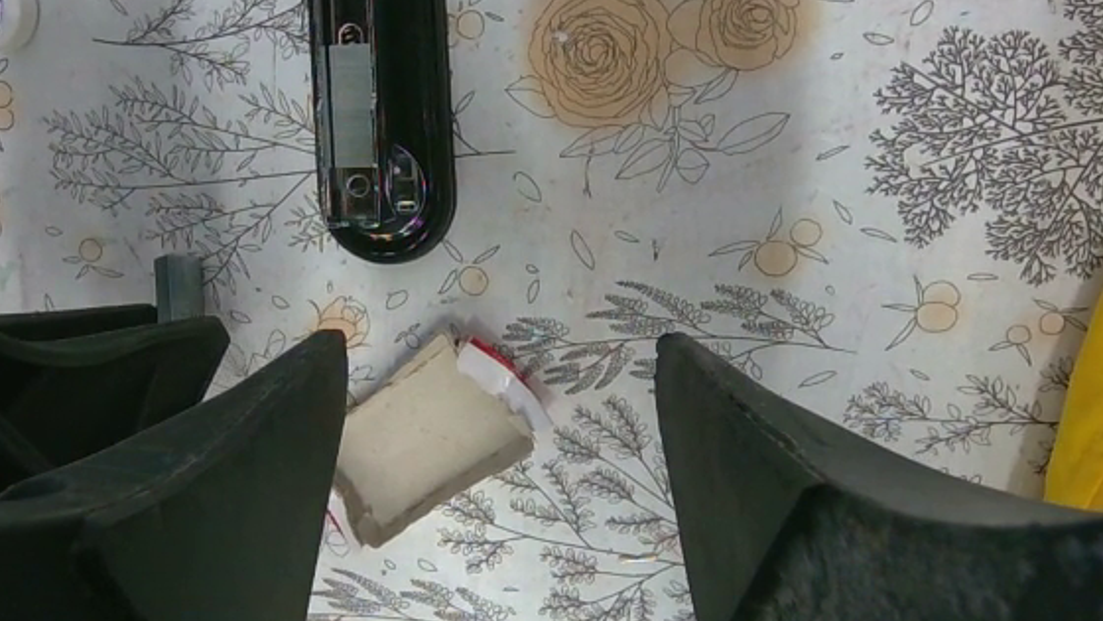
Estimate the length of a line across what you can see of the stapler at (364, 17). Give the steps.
Real size ≈ 4.0 cm
Opposite edges: (309, 21), (447, 13)
Size in pixels = √((447 - 309)² + (21 - 13)²) = 138 px
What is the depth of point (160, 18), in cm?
23.8
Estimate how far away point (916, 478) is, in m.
0.079
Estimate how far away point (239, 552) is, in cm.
9.1
